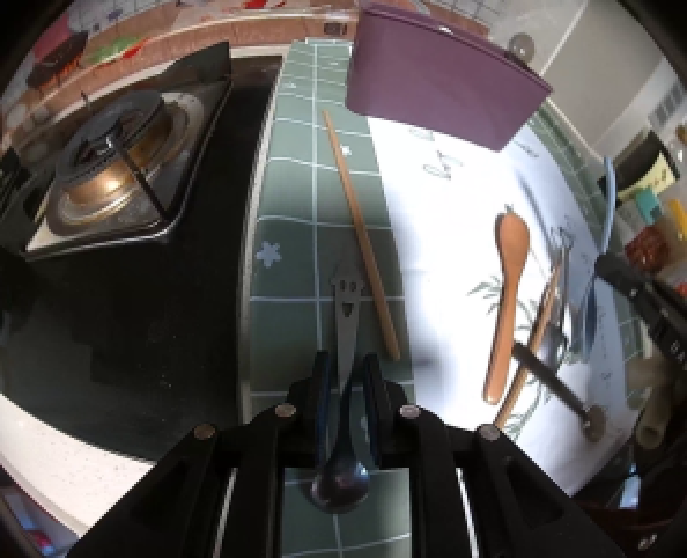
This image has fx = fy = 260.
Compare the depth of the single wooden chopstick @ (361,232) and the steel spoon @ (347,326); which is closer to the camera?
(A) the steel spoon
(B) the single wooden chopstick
A
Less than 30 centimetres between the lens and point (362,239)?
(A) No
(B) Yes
B
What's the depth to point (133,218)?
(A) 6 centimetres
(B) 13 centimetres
B
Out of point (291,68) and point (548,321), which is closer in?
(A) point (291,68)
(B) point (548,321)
B
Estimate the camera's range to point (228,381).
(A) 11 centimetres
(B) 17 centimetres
A
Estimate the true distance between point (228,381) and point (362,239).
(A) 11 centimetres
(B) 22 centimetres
A
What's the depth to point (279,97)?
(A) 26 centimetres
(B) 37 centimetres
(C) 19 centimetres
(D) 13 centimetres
C
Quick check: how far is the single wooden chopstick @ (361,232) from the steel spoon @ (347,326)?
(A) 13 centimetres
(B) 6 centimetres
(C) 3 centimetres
B
